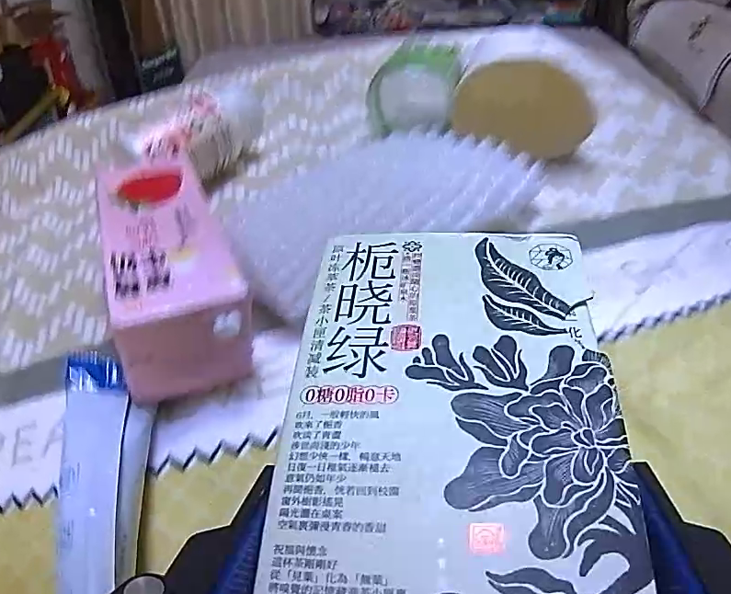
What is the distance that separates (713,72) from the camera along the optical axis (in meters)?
1.32

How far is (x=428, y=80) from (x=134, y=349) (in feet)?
0.70

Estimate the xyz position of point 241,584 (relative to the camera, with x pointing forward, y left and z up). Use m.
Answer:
(0.082, 0.021, -0.046)

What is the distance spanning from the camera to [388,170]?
10.02 inches

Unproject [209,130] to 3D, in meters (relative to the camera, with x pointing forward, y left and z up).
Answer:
(0.291, 0.087, 0.091)

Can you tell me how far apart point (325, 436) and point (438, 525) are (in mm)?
28

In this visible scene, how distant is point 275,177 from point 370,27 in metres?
2.25

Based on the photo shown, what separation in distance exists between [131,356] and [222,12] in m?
2.81

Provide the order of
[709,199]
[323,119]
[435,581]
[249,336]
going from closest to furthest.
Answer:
[435,581] → [249,336] → [709,199] → [323,119]

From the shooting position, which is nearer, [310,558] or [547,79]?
[310,558]

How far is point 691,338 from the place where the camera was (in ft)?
0.63

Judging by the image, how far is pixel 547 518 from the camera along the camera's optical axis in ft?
0.29

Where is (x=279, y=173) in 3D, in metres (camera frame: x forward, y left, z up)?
(0.313, 0.050, 0.070)

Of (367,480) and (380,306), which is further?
(380,306)

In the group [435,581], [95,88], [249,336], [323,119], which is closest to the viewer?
[435,581]

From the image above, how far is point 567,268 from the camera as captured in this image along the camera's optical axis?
13.3 centimetres

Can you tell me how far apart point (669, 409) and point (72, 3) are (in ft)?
8.18

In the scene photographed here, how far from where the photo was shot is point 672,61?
1.53m

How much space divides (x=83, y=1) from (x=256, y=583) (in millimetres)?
2470

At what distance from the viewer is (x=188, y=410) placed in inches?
7.69

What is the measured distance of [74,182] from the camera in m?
0.34

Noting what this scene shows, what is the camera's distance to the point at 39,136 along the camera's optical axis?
355 millimetres

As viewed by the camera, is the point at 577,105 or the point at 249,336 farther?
the point at 577,105
